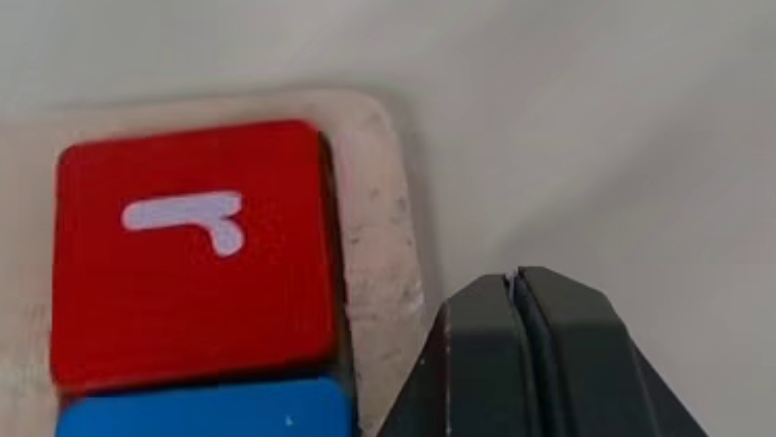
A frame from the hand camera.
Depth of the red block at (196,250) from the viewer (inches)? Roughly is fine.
4 in, roughly.
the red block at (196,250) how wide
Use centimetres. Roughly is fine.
Probably around 3 cm.
